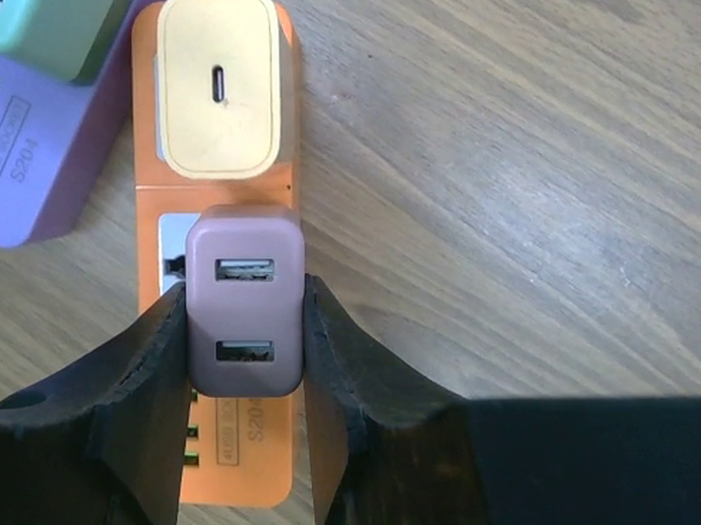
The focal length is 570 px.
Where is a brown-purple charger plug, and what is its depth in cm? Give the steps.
Location: (246, 302)
Opposite edges: (186, 301), (302, 301)
Span in the image = 302 - 186 = 116 px
True span: about 2.5 cm
Distance = focal length * true span / span in the image = 570 * 2.5 / 116 = 12.3 cm
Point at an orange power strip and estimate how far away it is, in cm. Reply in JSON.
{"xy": [232, 452], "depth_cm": 16.6}
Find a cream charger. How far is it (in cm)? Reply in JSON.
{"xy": [222, 100], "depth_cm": 11.8}
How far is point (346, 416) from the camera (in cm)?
6.8
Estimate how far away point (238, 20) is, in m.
0.116
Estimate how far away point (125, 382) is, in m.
0.084
